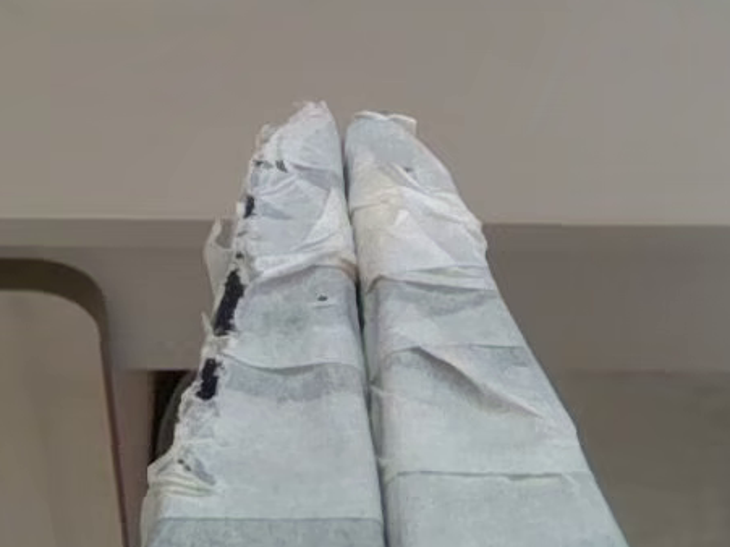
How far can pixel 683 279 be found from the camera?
414mm

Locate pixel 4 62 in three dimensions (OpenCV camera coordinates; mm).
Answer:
(-148, -87, 417)

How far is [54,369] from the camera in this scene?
413 millimetres

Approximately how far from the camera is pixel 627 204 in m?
0.396

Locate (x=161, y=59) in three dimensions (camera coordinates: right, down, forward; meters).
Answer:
(-0.084, -0.089, 0.427)

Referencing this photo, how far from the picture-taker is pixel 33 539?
511 mm

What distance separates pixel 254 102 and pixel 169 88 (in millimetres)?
35

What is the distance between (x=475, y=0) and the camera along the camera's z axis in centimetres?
47.9

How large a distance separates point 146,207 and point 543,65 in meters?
0.185

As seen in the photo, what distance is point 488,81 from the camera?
43.8cm

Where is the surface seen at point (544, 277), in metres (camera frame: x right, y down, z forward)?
(0.066, 0.001, 0.405)

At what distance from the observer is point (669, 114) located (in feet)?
1.433

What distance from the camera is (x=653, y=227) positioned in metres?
0.390

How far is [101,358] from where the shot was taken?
41.3 centimetres

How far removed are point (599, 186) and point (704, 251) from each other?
45 millimetres

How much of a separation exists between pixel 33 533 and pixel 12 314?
16.3 cm
